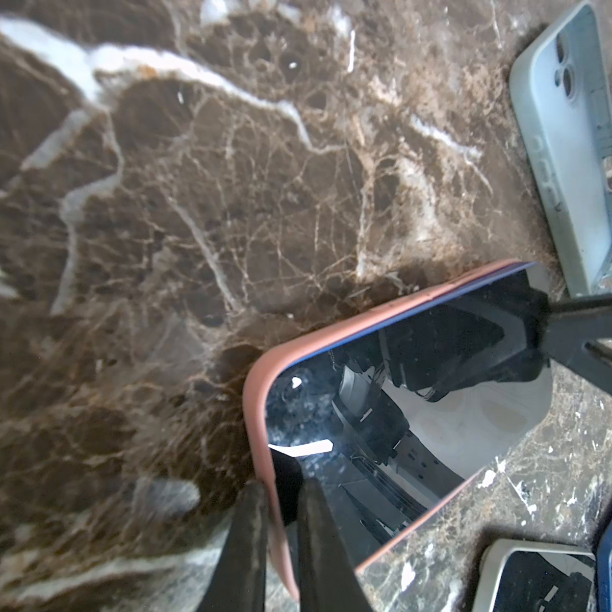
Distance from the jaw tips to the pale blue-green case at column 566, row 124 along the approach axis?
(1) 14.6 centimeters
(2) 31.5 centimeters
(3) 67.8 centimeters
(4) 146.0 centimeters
(1)
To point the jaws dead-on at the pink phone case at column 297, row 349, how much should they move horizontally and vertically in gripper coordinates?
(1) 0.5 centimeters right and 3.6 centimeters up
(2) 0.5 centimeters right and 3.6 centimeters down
(1)
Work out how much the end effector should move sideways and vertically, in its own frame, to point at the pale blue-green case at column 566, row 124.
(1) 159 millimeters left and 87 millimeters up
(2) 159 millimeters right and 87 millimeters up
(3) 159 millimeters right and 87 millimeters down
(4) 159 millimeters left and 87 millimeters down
(2)
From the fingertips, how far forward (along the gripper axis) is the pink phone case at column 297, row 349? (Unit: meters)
0.016 meters
